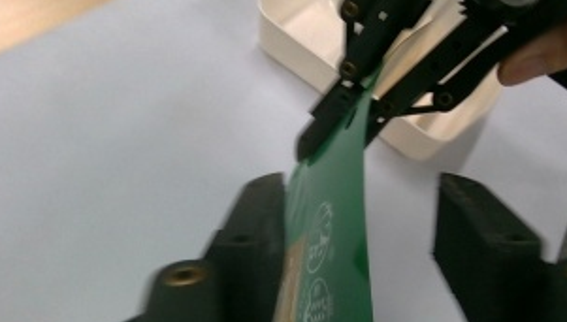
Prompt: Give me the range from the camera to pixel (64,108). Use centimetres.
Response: About 35.3 cm from the camera.

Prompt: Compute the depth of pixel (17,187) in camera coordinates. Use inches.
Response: It's 12.3 in away.

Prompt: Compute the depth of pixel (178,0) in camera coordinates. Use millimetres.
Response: Roughly 444 mm from the viewpoint.

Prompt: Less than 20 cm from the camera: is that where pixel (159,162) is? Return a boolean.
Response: False

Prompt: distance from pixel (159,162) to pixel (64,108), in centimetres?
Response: Straight line: 9.0 cm.

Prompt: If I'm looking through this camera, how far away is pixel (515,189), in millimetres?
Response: Approximately 407 mm.

